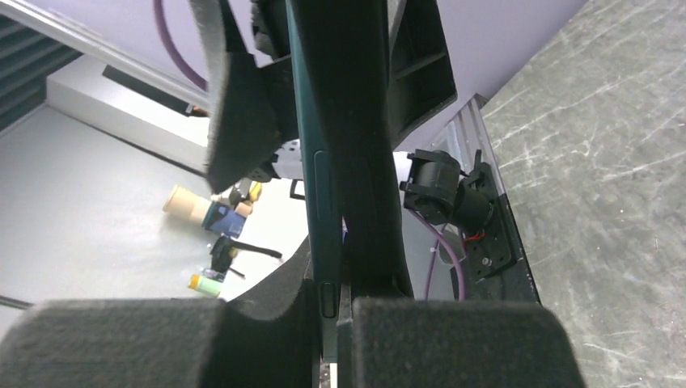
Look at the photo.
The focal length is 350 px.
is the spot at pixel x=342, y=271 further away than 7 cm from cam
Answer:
Yes.
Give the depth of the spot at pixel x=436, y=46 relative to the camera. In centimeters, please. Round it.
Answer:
17 cm or so.
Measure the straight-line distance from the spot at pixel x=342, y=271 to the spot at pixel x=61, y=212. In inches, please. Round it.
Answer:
128 in
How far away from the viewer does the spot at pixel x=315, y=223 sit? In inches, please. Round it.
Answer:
It's 3 in away.
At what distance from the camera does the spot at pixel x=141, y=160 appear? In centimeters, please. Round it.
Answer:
310 cm, roughly.
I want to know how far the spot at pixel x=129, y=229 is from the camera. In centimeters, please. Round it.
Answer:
Depth: 270 cm.
